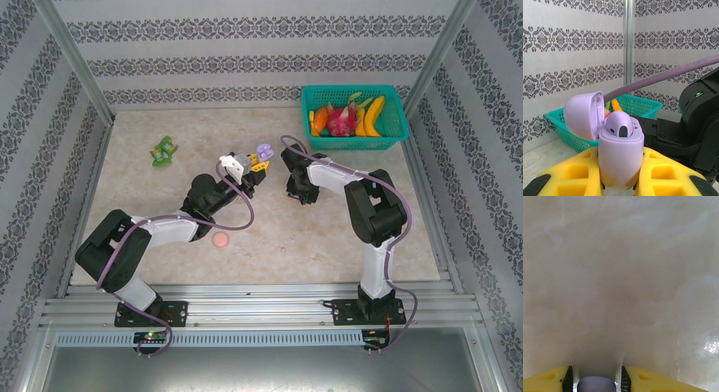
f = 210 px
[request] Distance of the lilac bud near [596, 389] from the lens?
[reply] approx. 8.8 cm
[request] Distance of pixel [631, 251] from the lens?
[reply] approx. 8.2 cm
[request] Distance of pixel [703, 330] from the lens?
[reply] approx. 9.1 cm
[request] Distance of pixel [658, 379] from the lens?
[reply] approx. 7.6 cm
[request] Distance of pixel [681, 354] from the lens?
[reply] approx. 9.3 cm
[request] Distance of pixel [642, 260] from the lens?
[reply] approx. 8.3 cm
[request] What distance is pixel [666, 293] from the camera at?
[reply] approx. 8.7 cm
